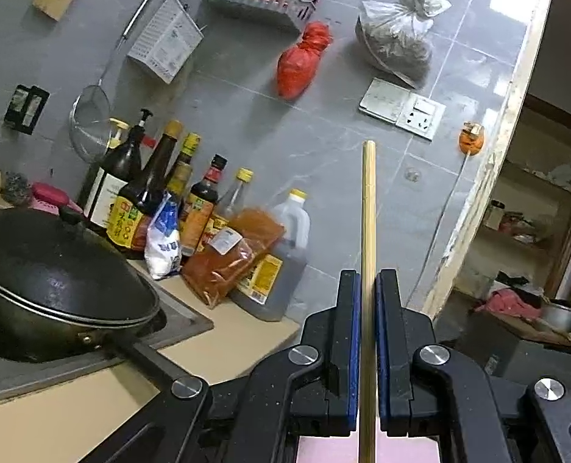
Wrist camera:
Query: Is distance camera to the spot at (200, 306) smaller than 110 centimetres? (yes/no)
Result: Yes.
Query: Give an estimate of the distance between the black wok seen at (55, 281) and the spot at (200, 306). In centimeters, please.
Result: 30.3 centimetres.
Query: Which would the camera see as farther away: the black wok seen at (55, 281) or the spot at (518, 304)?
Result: The spot at (518, 304).
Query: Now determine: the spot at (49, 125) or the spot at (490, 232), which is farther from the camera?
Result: The spot at (490, 232).
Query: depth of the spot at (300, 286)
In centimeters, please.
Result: 78.0 centimetres.
